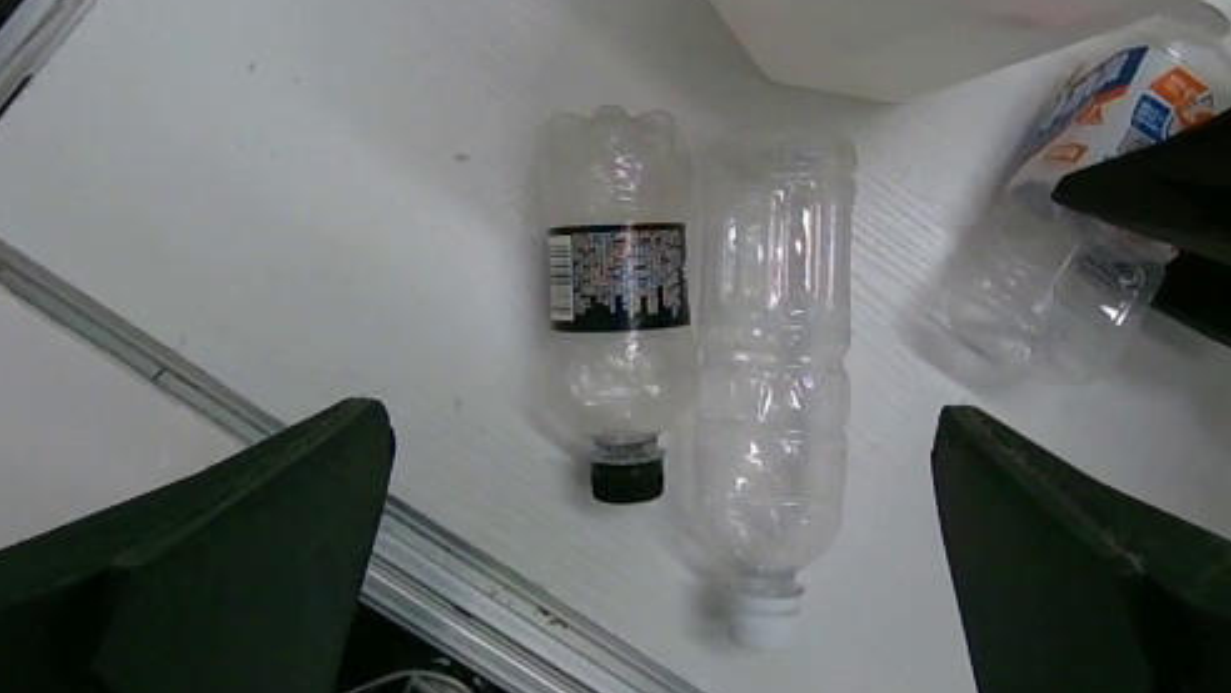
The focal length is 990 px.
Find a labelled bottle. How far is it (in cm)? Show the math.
Location: (614, 168)
Edges: (610, 108), (632, 500)
Apparent size = √((632 - 610)² + (500 - 108)²) = 393 px
True size ≈ 15.6 cm
Depth = focal length × true size / apparent size = 990 × 15.6 / 393 = 39.3 cm
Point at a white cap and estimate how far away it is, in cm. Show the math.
Location: (756, 619)
Edges: (732, 624), (797, 616)
Apparent size = √((797 - 732)² + (624 - 616)²) = 65 px
True size ≈ 2.6 cm
Depth = focal length × true size / apparent size = 990 × 2.6 / 65 = 39.6 cm
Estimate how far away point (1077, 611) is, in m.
0.09
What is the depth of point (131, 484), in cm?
38.8
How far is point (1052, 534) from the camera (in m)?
0.10
